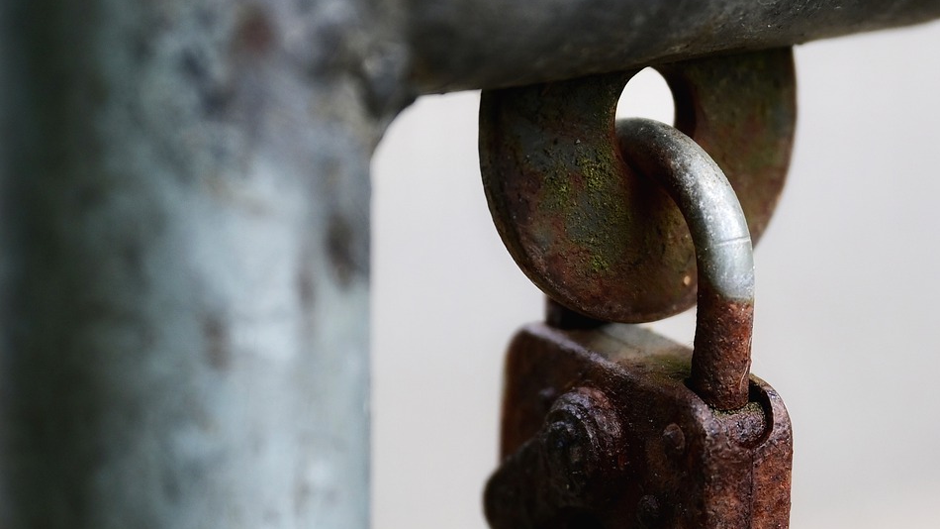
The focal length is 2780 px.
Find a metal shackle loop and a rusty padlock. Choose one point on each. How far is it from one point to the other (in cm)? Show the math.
Metal shackle loop: at (712, 253), depth ≈ 32.9 cm
Rusty padlock: at (651, 460), depth ≈ 34.0 cm
Offset across the image ≈ 2.6 cm
Depth offset = 34.0 − 32.9 = 1.1 cm
Straight-line distance = √(offset across the image² + depth offset²) = √(2.6² + 1.1²) = 2.8 cm
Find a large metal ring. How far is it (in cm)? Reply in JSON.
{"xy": [617, 203], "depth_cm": 33.9}
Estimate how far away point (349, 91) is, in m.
0.27
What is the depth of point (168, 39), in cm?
26.0
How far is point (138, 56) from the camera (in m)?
0.26
